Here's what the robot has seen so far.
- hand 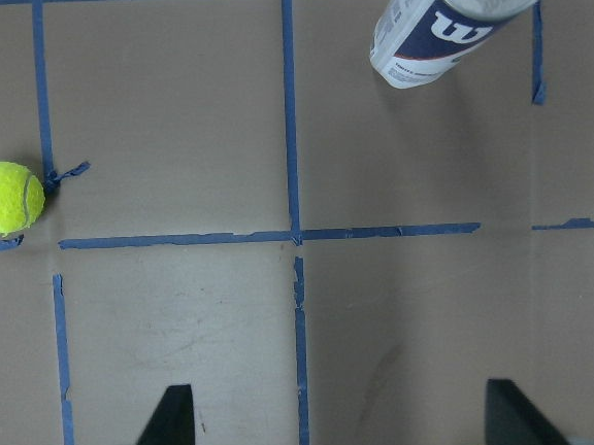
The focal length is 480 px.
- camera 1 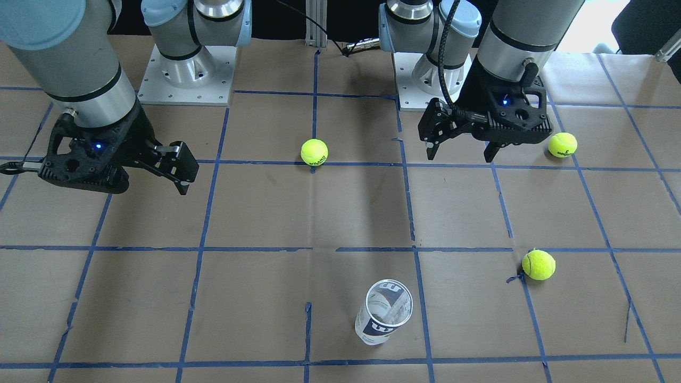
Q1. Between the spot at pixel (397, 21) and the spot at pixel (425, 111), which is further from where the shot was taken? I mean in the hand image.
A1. The spot at pixel (425, 111)

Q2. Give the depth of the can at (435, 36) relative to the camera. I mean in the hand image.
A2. Around 0.314 m

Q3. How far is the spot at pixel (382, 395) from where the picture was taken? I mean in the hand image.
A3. Around 0.492 m

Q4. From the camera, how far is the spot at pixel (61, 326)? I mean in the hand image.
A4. Around 0.482 m

